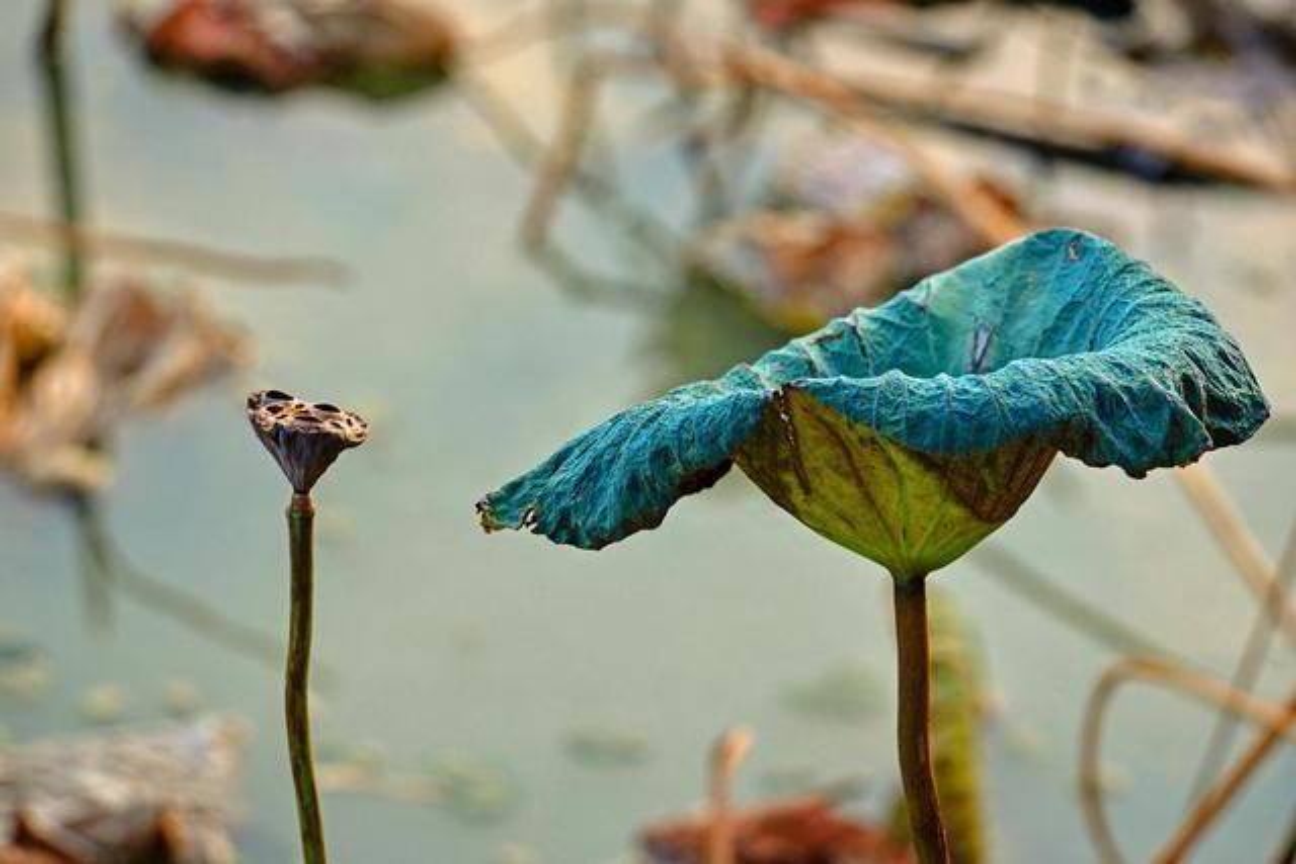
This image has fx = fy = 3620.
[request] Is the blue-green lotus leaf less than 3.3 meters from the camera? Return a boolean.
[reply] true
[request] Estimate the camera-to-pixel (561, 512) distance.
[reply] I'd estimate 2.01 meters.
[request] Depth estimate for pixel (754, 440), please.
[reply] About 2.02 meters.
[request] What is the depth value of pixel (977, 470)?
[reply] It's about 2.01 meters away.
